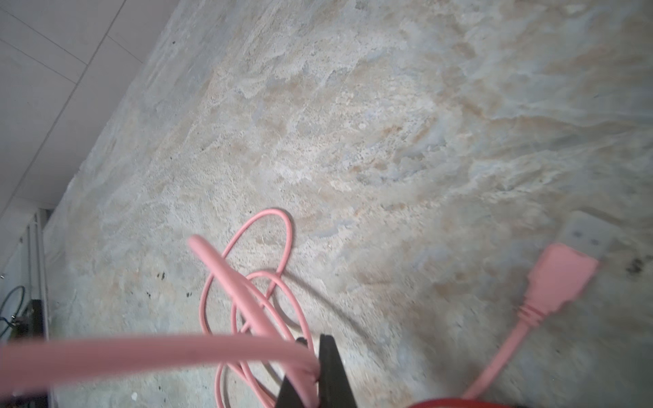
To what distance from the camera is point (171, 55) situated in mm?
351

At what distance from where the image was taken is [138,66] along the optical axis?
1.462 feet

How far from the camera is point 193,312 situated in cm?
20.3

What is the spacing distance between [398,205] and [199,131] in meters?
0.239

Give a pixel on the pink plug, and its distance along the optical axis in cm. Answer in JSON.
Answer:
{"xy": [558, 278], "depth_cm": 9.9}

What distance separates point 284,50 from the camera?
0.229 m

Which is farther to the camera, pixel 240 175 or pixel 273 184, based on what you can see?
pixel 240 175

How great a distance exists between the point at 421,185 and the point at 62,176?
25.93 inches

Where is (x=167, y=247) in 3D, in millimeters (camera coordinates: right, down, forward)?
(-155, 27, 242)

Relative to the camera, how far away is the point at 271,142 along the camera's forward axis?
0.680ft

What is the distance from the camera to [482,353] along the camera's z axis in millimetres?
108

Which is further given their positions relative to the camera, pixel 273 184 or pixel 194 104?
pixel 194 104

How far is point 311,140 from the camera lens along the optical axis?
0.613 ft

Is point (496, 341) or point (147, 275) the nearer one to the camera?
point (496, 341)

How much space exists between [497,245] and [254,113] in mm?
220

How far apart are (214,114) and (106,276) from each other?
232 millimetres

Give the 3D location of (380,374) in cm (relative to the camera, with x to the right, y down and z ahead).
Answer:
(3.6, 7.9, 12.6)

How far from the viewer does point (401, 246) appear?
0.136m
